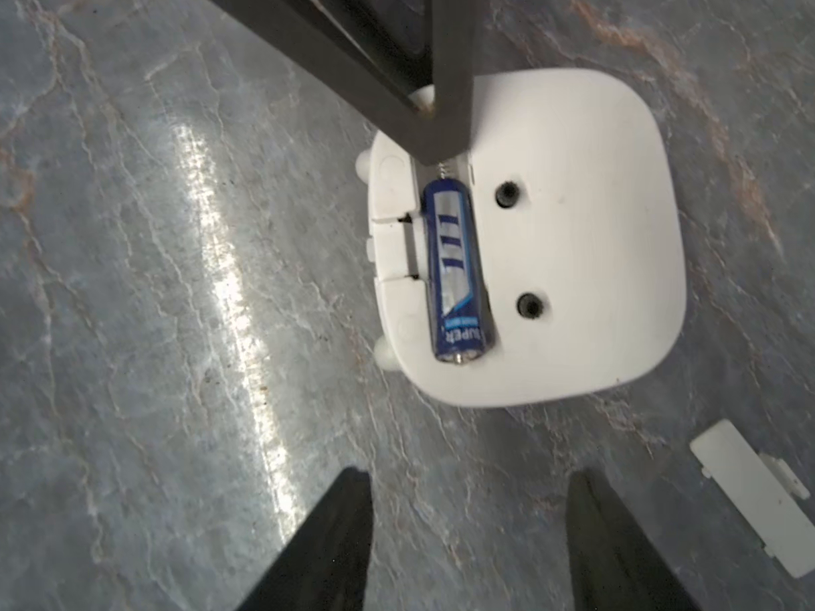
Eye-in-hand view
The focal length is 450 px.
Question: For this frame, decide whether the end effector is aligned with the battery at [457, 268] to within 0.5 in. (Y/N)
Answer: N.

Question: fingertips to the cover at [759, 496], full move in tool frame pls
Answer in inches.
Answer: right by 4.1, then down by 2.5, then forward by 1.8

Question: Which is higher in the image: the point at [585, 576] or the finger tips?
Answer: The finger tips.

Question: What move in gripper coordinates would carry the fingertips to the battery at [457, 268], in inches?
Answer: left by 0.1, then up by 1.1, then forward by 1.7

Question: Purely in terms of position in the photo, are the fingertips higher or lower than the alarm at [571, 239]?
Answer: Lower.

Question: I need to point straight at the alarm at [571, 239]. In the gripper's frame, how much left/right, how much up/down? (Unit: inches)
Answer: right by 1.1, then up by 1.3

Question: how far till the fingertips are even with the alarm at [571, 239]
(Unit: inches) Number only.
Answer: 2.0

